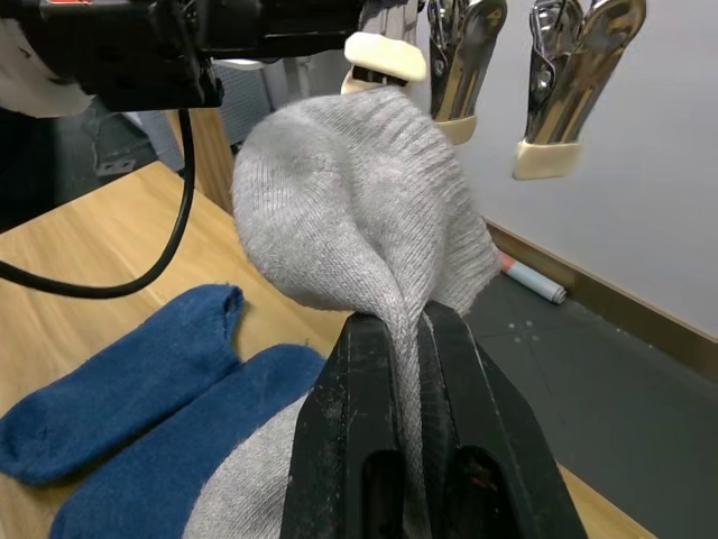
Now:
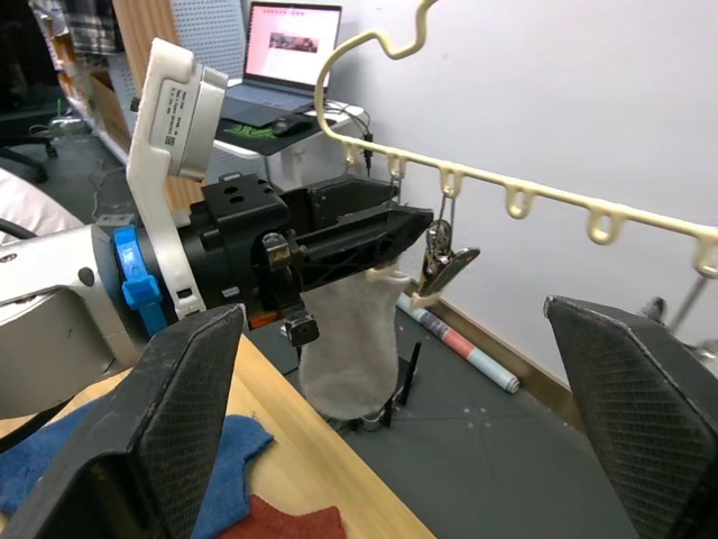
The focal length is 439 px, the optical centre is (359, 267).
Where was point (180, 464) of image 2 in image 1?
on the gripper
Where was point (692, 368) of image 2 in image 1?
on the gripper
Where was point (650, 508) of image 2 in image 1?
on the gripper
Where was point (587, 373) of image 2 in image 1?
on the gripper
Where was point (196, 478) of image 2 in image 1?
on the gripper
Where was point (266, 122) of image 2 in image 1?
hidden
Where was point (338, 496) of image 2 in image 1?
hidden
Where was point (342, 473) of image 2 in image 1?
hidden
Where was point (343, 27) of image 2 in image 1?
out of view
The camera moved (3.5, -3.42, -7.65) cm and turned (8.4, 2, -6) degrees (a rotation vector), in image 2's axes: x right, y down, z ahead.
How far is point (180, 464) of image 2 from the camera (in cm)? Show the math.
Same point in image 1: it moves with the camera, so can't triangulate
Depth ≈ 6.9 cm
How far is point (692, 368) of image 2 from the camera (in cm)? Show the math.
Same point in image 1: it moves with the camera, so can't triangulate
Depth ≈ 6.8 cm
